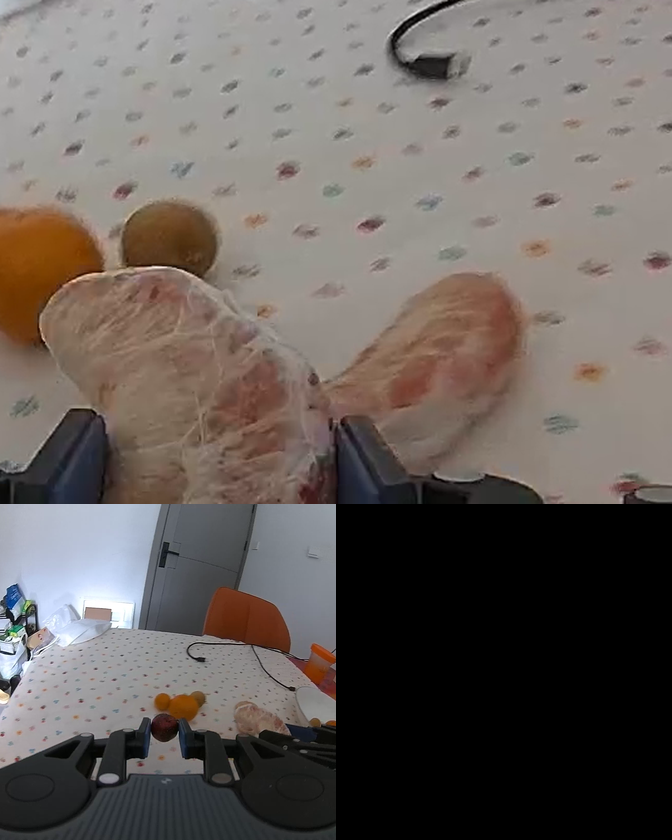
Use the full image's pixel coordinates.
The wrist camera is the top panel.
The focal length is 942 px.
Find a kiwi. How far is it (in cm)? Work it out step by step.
Pixel: (170, 236)
Opposite edges: (121, 229), (218, 243)
Size in the image = √((218 − 121)² + (243 − 229)²) = 98 px
Real size ≈ 2.8 cm
Distance from the camera = focal length × real size ÷ size in the image = 942 × 2.8 ÷ 98 = 26.9 cm
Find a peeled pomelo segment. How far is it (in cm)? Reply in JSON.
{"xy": [211, 422], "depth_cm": 12.7}
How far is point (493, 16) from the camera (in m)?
0.43
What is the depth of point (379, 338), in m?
0.23
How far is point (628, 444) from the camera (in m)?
0.20
